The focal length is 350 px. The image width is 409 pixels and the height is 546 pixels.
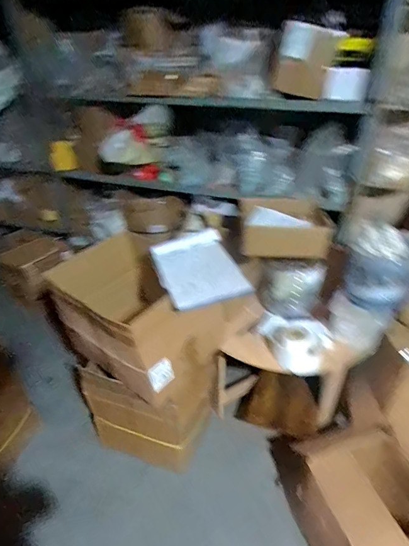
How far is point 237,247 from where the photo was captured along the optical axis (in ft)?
4.513

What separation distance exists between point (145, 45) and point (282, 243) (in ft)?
3.039

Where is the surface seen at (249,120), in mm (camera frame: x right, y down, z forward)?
(199, -658, 1608)

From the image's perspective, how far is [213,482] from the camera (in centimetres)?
137.3

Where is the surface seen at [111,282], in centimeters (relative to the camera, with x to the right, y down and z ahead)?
(-35.7, 4.1, 138.3)

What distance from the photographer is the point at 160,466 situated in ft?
4.563

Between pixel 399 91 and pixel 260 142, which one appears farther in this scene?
pixel 260 142

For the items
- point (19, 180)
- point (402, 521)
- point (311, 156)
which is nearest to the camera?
point (402, 521)

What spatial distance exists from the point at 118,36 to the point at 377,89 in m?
1.103

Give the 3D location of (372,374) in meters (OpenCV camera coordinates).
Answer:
(0.626, 0.378, 1.273)

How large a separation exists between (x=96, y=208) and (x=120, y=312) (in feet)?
2.553

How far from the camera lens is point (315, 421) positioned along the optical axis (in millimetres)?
1428

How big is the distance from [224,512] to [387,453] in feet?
2.128

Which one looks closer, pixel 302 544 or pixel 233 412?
pixel 302 544

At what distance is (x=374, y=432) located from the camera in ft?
3.759

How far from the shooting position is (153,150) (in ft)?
5.820

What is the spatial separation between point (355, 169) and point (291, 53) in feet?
1.651

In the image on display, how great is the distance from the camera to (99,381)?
1.251 m

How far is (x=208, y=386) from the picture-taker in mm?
1319

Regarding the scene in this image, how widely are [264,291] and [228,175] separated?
694 mm

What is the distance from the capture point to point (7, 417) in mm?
1211

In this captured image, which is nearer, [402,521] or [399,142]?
[402,521]

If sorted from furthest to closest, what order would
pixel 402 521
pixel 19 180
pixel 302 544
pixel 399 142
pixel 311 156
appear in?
pixel 19 180, pixel 311 156, pixel 399 142, pixel 302 544, pixel 402 521
